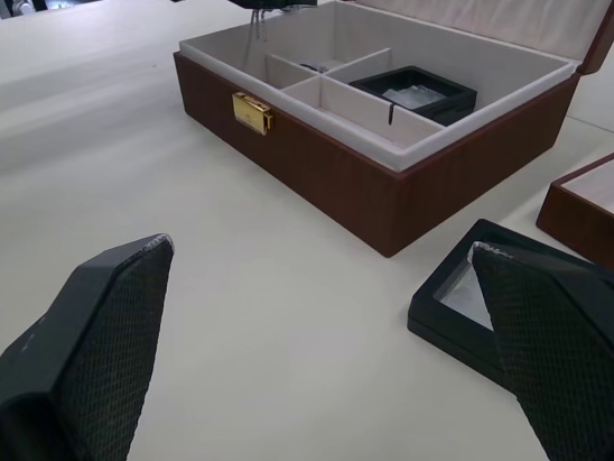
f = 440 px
(1) How far into the scene is the table seen at (313, 320), counting from the camera?
Solution: around 0.200 m
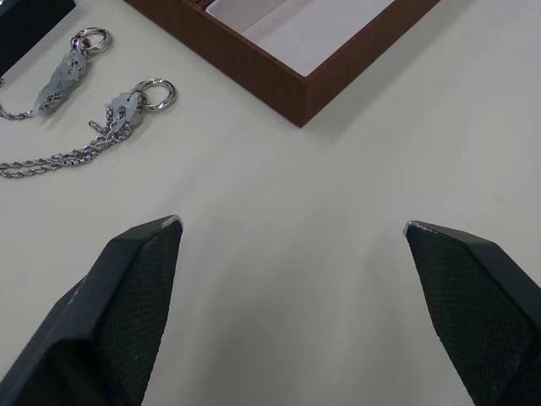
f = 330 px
(2) How far into the scene is pixel (113, 120), counting from the camera?
Solution: around 0.151 m
